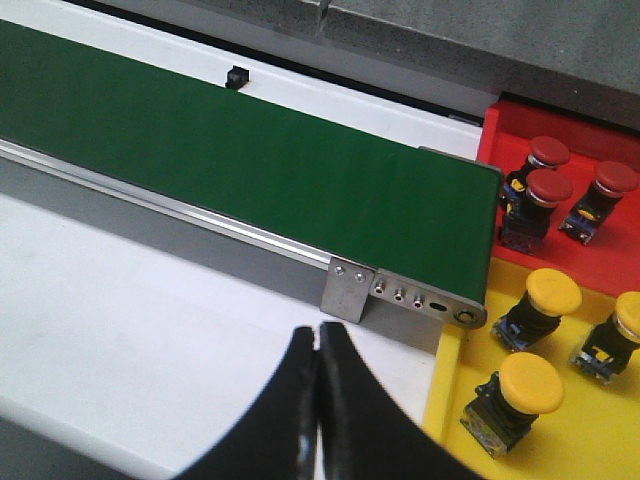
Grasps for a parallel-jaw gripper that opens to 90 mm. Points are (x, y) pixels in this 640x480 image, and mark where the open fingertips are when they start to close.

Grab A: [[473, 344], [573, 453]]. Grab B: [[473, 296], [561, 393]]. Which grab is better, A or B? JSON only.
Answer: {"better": "A", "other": "slips"}

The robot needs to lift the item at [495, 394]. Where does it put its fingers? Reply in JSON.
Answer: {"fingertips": [[475, 365], [555, 439]]}

